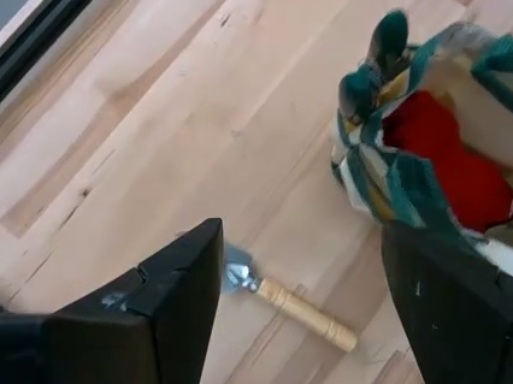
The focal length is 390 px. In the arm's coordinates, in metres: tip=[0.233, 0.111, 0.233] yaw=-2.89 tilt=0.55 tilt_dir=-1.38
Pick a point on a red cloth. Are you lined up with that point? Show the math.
Red cloth: pixel (457, 163)
Going straight down, the gripper lands at: (270, 254)
Offset right in the image ~ 0.144 m
Offset up in the image ~ 0.069 m
Image right, in the arm's axes = (cos(yaw), sin(yaw)) = (cos(-2.89), sin(-2.89)) = (-0.969, -0.249)
Image up, in the arm's axes = (-sin(yaw), cos(yaw)) = (0.249, -0.969)
Move = offset right * image right + offset up * image up = 0.144 * (-0.969, -0.249) + 0.069 * (0.249, -0.969) = (-0.122, -0.103) m
Goal = tip + move = (0.233, 0.111) + (-0.122, -0.103) = (0.111, 0.008) m
Length of the move = sqrt((-0.122)**2 + (-0.103)**2) = 0.160 m
Lined up (within 0.02 m)? 0.160 >= 0.02, so no
